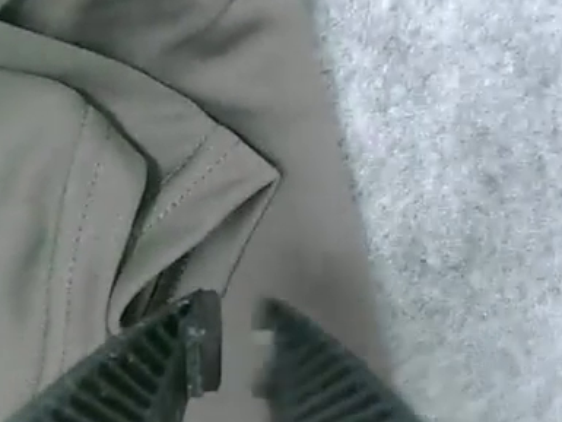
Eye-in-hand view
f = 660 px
<question>In this picture, how far from the camera is the spot at pixel (76, 411)?</question>
<answer>94 mm</answer>
<question>In this picture, how far from the camera is the spot at pixel (384, 205)?</question>
<answer>194 mm</answer>
<question>Let me know the depth of the spot at pixel (367, 27).</question>
<answer>178 mm</answer>
<question>Are the camera and the spot at pixel (264, 116) separated by more than 100 mm? (Y/N)</question>
<answer>Y</answer>
<question>The spot at pixel (272, 69) — depth?</question>
<answer>168 mm</answer>
